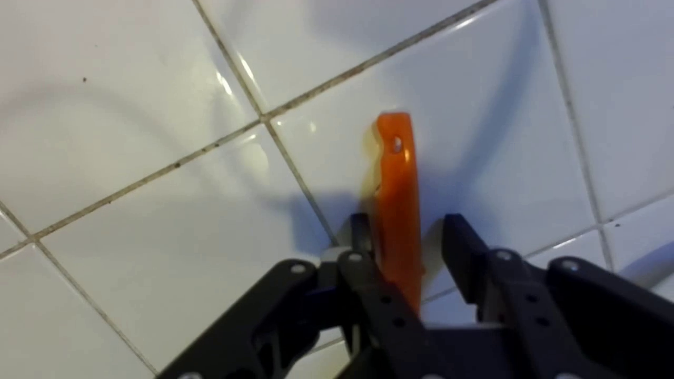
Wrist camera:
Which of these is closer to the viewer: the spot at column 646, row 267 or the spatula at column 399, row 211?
the spatula at column 399, row 211
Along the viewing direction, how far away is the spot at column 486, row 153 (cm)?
16.4 cm
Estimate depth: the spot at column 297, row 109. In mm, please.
152 mm
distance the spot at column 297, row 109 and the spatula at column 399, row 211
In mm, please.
58 mm
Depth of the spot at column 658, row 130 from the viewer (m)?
0.164 m
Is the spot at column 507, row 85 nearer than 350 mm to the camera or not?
yes
